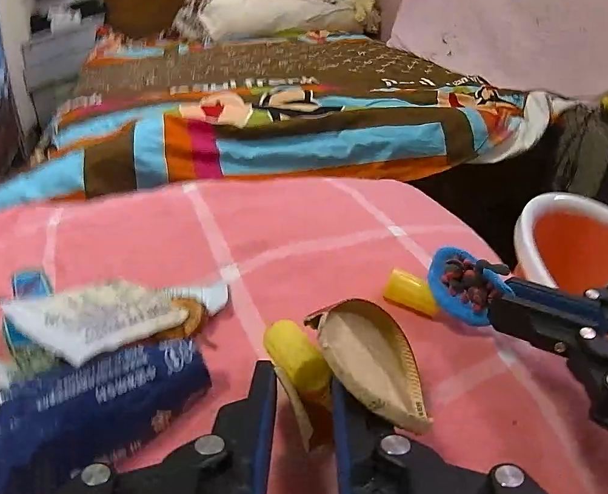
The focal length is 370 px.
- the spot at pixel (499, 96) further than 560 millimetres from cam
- yes
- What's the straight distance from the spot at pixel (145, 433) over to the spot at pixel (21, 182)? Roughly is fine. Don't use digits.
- four hundred eighty-two millimetres
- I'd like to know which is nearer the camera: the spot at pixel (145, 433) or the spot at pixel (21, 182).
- the spot at pixel (145, 433)
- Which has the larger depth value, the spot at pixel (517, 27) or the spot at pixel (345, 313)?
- the spot at pixel (517, 27)
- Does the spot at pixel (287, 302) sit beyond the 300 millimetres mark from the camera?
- no
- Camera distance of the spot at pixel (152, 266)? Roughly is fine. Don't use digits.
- one hundred ninety-three millimetres
